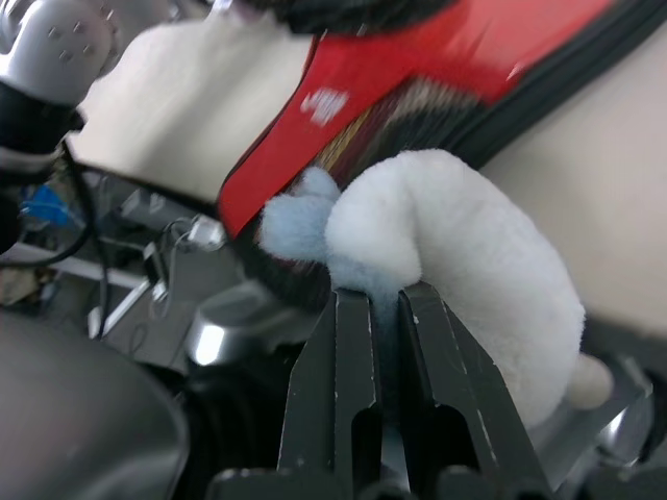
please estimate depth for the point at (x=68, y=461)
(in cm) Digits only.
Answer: 17.8
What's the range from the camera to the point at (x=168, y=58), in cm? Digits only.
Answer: 38.6
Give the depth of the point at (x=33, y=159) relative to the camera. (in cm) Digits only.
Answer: 25.4
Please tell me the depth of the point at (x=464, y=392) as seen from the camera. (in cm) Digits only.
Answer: 6.1
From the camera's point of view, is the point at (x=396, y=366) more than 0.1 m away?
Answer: No
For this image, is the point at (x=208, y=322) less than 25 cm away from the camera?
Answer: No
